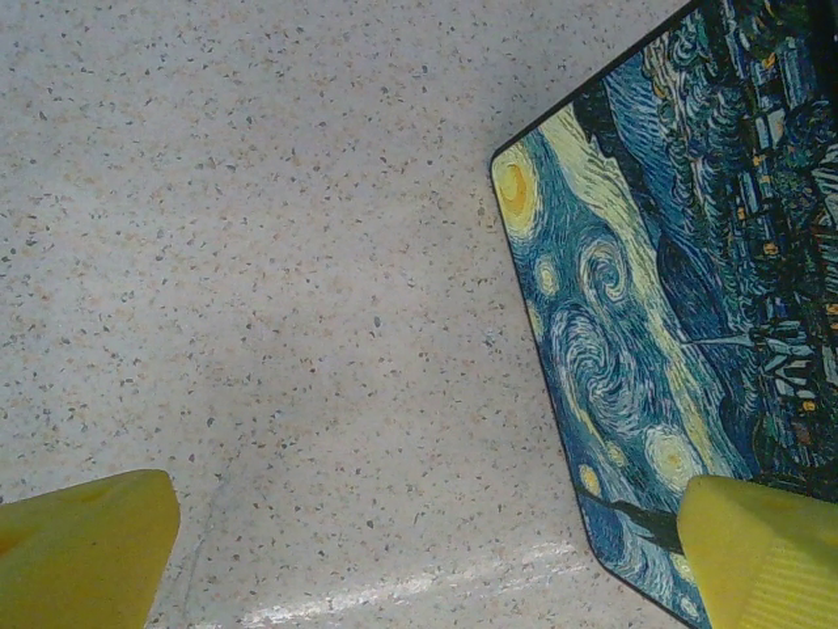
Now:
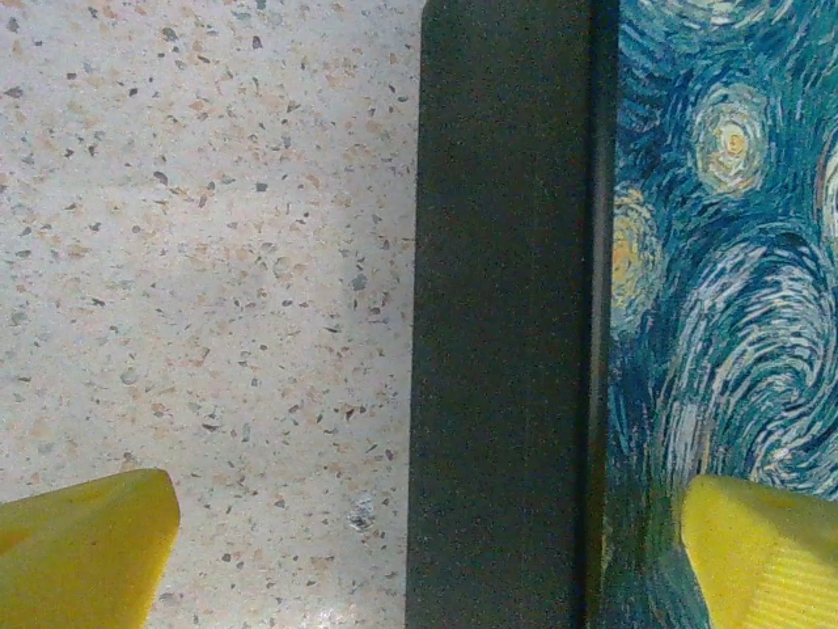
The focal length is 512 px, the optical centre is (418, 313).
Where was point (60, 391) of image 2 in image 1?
[344, 264]
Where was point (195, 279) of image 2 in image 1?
[401, 210]
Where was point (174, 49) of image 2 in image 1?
[387, 96]
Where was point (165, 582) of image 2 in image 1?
[392, 364]
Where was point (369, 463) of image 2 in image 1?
[491, 310]
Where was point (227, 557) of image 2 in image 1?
[421, 354]
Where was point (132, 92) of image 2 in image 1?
[369, 119]
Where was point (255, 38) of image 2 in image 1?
[423, 87]
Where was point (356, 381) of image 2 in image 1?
[482, 265]
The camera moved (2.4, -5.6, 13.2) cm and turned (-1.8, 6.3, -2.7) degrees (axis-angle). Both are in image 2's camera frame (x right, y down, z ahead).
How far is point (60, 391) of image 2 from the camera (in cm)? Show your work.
Same point in image 1: (344, 264)
Lens distortion: small
With the camera's turn undone = (344, 264) rotated by (1.8, -6.3, 2.7) degrees = (288, 242)
Disparity in x = 288 - 60 = 228 px
Pixels from centre = 288 - 418 = -130 px
Depth = (focal length * move right - pixels from centre * move ahead) / disparity = (512 * 2.4 - (-130) * 13.2) / 228 = (1228.8 - (-1716)) / 228 = 2944.8 / 228 = 12.9 cm
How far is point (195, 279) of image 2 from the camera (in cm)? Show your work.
Same point in image 1: (401, 210)
Lens distortion: small
With the camera's turn undone = (401, 210) rotated by (1.8, -6.3, 2.7) degrees = (349, 190)
Disparity in x = 349 - 195 = 154 px
Pixels from centre = 349 - 418 = -69 px
Depth = (focal length * move right - pixels from centre * move ahead) / disparity = (512 * 2.4 - (-69) * 13.2) / 154 = (1228.8 - (-910.8)) / 154 = 2139.6 / 154 = 13.9 cm
